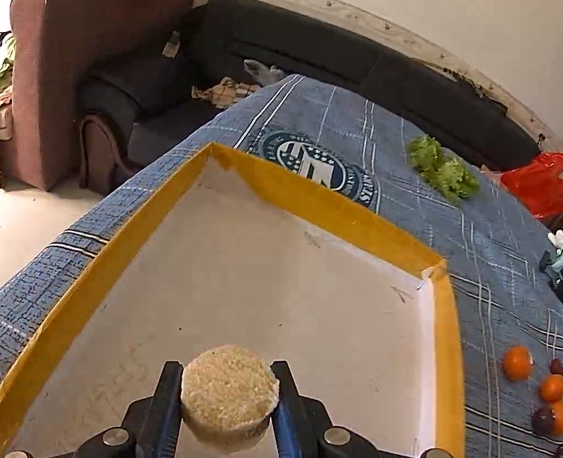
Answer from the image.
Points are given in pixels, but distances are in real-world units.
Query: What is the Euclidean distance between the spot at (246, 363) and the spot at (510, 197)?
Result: approx. 0.76 metres
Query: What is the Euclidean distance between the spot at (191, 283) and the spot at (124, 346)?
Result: approx. 0.06 metres
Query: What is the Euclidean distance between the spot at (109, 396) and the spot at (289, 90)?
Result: approx. 0.54 metres
